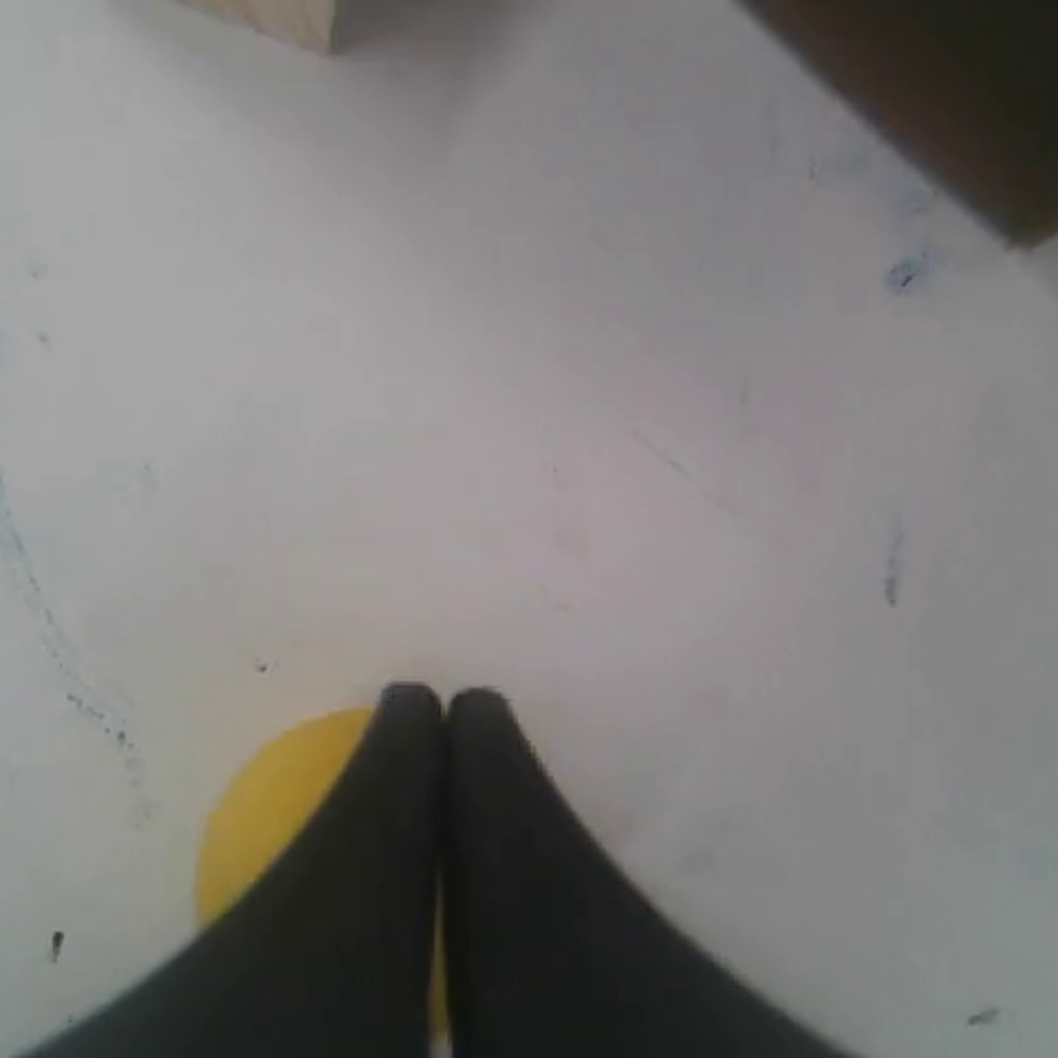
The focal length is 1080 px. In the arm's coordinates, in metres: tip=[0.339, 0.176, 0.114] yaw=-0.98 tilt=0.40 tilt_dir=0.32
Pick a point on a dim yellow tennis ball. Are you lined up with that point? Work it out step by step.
Dim yellow tennis ball: pixel (243, 816)
Going straight down, the gripper lands at: (375, 646)
Gap right in the image ≈ -0.026 m
Gap up in the image ≈ -0.034 m
Image right, in the arm's axes = (cos(yaw), sin(yaw)) = (cos(-0.98), sin(-0.98)) = (0.557, -0.830)
Image up, in the arm's axes = (-sin(yaw), cos(yaw)) = (0.830, 0.557)
Move = gap right × image right + gap up × image up = -0.026 × (0.557, -0.830) + (-0.034) × (0.830, 0.557) = (-0.043, 0.003) m
New position = tip + move = (0.339, 0.176) + (-0.043, 0.003) = (0.296, 0.179) m
Length of the move = √((-0.043)² + 0.003²) = 0.043 m
Lined up (within 0.02 m)? 0.043 ≥ 0.02, so no
